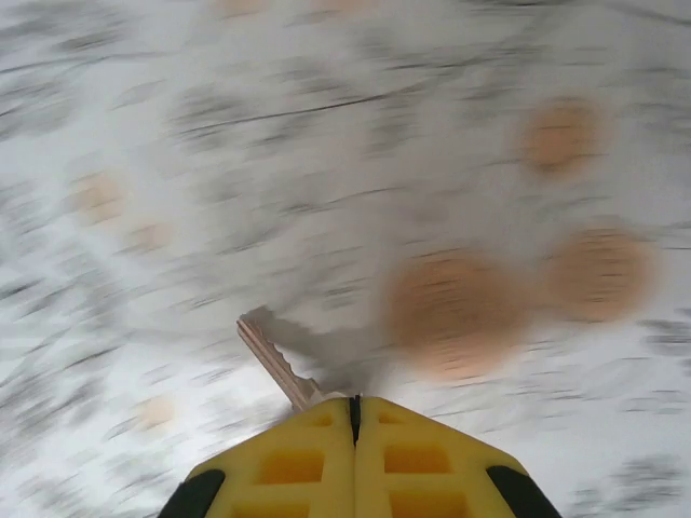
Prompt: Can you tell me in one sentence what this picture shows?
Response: A yellow gripper is holding a metal key above a white and grey marbled surface with blurry orange-brown round spots.

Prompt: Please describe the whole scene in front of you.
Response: My yellow gripper fingers are at the bottom of the view, closed around a key whose toothed end sticks out to the upper left. Below is a white surface with grey marble-like streaks and several round orange-brown patches of different sizes. The background is blurred, as if the camera is moving.

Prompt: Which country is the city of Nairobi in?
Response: Nairobi is in Kenya.

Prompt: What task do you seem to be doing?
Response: Picking up or moving a key

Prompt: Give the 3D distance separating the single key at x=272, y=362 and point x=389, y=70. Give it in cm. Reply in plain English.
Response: I'd say 8.7 centimeters.

